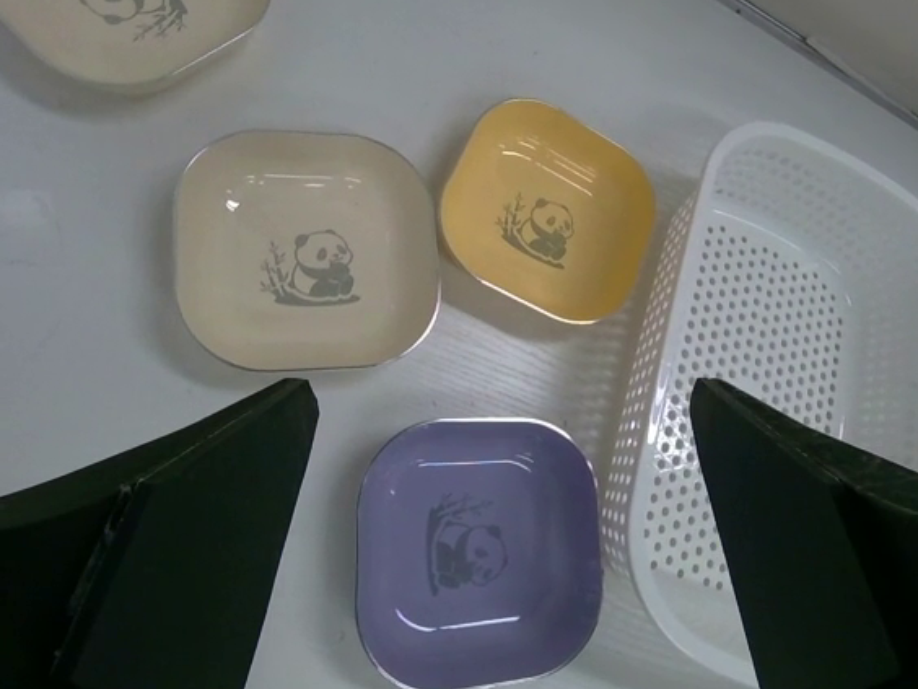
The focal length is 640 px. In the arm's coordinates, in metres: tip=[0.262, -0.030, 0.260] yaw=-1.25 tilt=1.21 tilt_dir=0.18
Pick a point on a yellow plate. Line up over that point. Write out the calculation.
Yellow plate: pixel (547, 206)
Going straight down, the gripper lands at: (374, 463)
Offset right in the image ≈ 0.114 m
Offset up in the image ≈ 0.184 m
Image right, in the arm's axes = (cos(yaw), sin(yaw)) = (cos(-1.25), sin(-1.25)) = (0.315, -0.949)
Image up, in the arm's axes = (-sin(yaw), cos(yaw)) = (0.949, 0.315)
Move = offset right · image right + offset up · image up = 0.114 · (0.315, -0.949) + 0.184 · (0.949, 0.315) = (0.211, -0.050) m
Target = tip + move = (0.262, -0.030) + (0.211, -0.050) = (0.473, -0.080) m
Distance to move = √(0.211² + (-0.050)²) = 0.217 m
Lined up before the move (within 0.02 m)? 0.217 ≥ 0.02, so no
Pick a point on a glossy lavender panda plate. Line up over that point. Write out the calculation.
Glossy lavender panda plate: pixel (479, 536)
Going straight down, the gripper lands at: (374, 463)
Offset right in the image ≈ 0.068 m
Offset up in the image ≈ -0.040 m
Image right, in the arm's axes = (cos(yaw), sin(yaw)) = (cos(-1.25), sin(-1.25)) = (0.315, -0.949)
Image up, in the arm's axes = (-sin(yaw), cos(yaw)) = (0.949, 0.315)
Move = offset right · image right + offset up · image up = 0.068 · (0.315, -0.949) + (-0.040) · (0.949, 0.315) = (-0.017, -0.077) m
Target = tip + move = (0.262, -0.030) + (-0.017, -0.077) = (0.245, -0.107) m
Distance to move = √((-0.017)² + (-0.077)²) = 0.079 m
Lined up before the move (within 0.02 m)? 0.079 ≥ 0.02, so no
